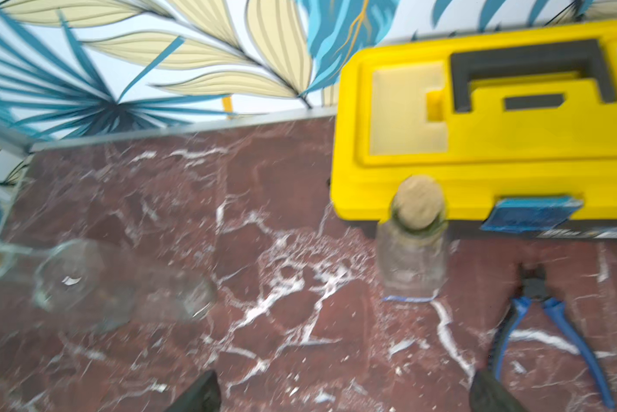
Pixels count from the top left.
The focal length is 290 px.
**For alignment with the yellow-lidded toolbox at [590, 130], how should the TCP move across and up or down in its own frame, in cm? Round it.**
right: 20 cm and up: 4 cm

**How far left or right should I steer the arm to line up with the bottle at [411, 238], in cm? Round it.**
right: 3 cm

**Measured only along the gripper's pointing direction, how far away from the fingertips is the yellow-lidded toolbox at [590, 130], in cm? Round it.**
18 cm

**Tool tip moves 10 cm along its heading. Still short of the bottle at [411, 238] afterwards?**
no

